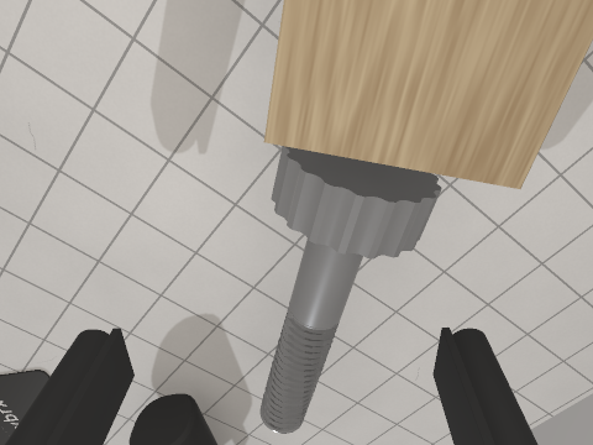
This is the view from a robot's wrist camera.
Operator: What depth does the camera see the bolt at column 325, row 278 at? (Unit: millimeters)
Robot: Approx. 109 mm.
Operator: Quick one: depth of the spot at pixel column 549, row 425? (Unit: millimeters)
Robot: Approx. 514 mm.
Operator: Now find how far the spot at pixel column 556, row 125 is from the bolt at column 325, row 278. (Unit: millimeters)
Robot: Approx. 76 mm.
